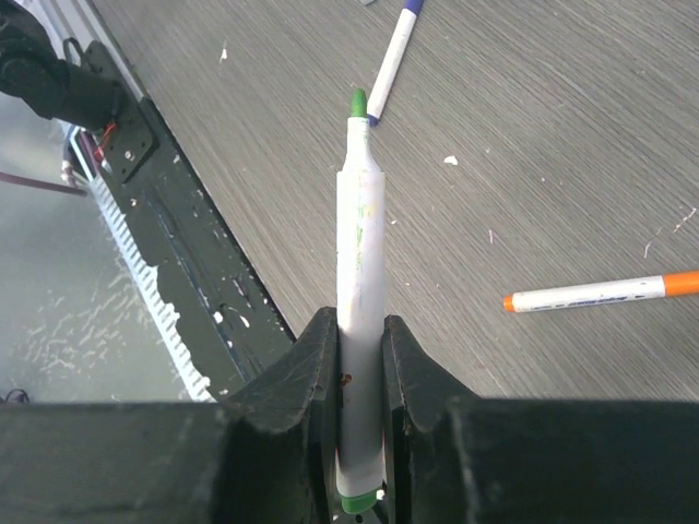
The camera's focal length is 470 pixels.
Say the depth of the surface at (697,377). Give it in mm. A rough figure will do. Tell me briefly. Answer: Roughly 255 millimeters from the viewpoint.
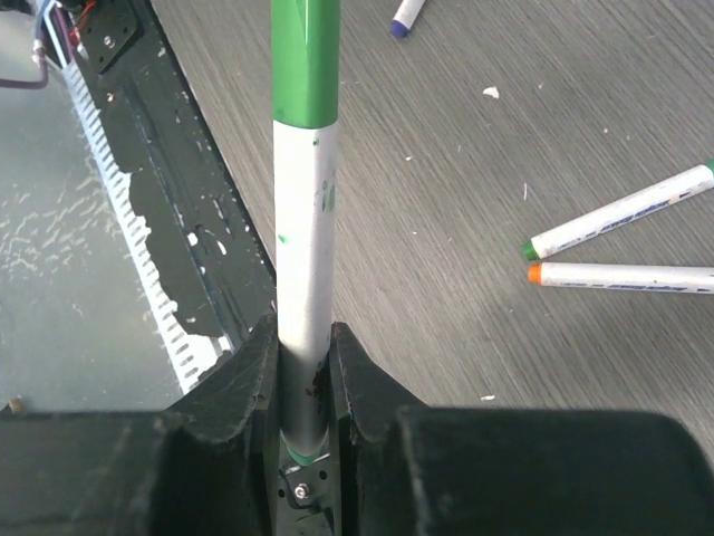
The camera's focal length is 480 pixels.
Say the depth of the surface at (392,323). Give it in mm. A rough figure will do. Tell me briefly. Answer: Roughly 324 millimeters from the viewpoint.
